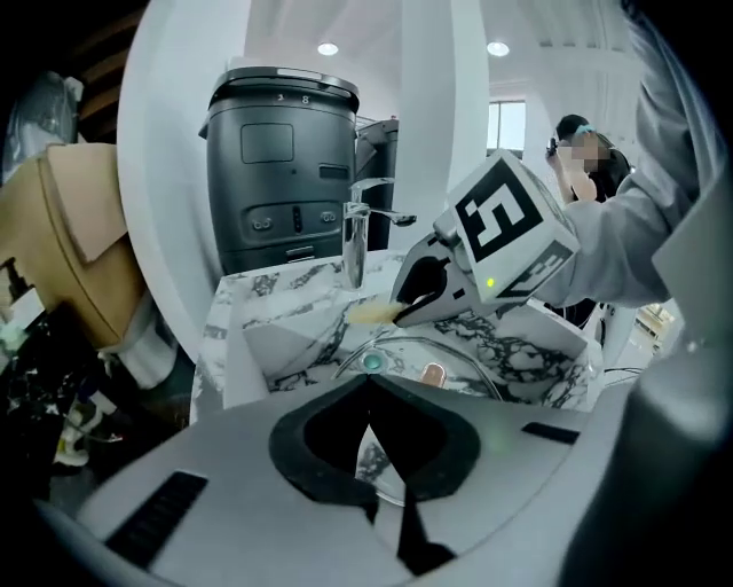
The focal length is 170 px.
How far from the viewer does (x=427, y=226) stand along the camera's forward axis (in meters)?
0.526

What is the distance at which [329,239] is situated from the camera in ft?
2.130

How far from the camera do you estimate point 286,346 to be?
260mm

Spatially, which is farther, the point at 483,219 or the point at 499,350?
the point at 499,350

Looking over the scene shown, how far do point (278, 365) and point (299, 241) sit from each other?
45.0 centimetres

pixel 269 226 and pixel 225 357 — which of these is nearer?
pixel 225 357

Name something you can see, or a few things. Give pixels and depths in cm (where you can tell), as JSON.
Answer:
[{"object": "marble sink", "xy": [286, 306], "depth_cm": 26.0}, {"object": "chrome faucet", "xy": [357, 235], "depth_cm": 26.9}, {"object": "glass pot lid", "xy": [465, 358]}, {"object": "black appliance", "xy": [282, 172], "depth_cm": 45.1}, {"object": "teal drain", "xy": [370, 362], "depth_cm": 33.2}]

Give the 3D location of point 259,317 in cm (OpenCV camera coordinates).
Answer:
(-15.8, 3.7, 23.4)

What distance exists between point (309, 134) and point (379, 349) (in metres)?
0.680

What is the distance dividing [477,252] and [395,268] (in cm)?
31.0

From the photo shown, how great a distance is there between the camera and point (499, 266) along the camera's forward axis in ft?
0.289

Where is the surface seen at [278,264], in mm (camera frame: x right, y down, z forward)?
(-308, -100, 577)

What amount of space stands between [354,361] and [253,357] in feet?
0.610

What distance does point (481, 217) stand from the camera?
0.098 meters

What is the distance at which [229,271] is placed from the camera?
52.8 centimetres

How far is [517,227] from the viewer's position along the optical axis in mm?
75

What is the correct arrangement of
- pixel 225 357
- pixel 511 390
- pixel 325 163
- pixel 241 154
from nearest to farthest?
pixel 225 357
pixel 511 390
pixel 241 154
pixel 325 163

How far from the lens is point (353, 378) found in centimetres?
10.0
